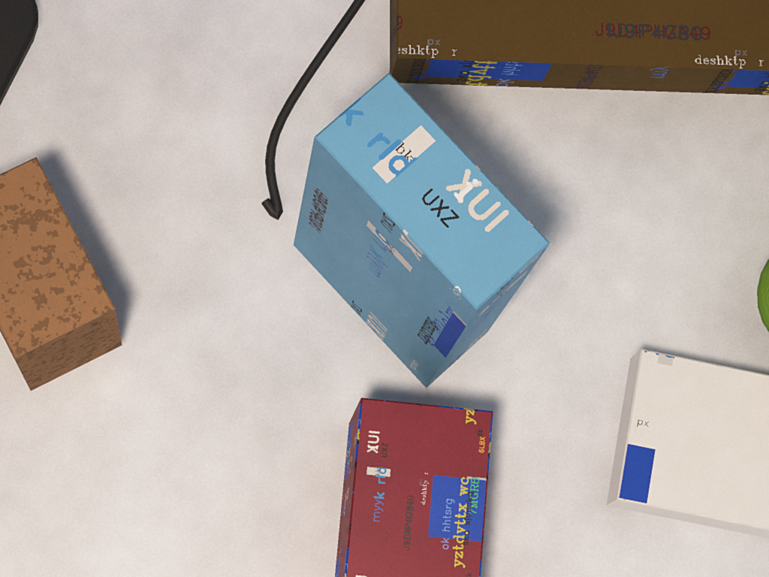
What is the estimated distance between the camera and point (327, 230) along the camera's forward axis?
2.934 ft

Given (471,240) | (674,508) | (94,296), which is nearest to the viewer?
(471,240)

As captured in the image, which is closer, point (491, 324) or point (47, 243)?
point (47, 243)

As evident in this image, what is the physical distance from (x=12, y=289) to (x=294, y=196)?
0.164 metres

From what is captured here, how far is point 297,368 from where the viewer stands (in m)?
0.959

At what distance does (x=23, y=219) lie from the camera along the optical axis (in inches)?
34.54

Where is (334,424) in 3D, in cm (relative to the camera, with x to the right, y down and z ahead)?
(-2.3, 6.4, 95.5)

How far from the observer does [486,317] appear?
87.1 cm

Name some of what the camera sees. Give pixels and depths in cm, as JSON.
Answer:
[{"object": "box", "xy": [48, 282], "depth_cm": 87.2}]

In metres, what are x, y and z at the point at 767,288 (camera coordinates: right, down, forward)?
(0.179, 0.000, 0.951)

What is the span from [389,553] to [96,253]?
211 mm

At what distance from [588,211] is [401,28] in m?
0.128

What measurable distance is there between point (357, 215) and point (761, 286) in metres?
0.227

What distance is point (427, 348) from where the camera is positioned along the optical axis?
2.957 feet

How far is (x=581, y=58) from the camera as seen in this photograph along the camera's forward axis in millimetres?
966

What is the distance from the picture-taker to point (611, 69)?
97.3cm

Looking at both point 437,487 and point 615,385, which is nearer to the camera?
point 437,487

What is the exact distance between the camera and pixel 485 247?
2.606 feet
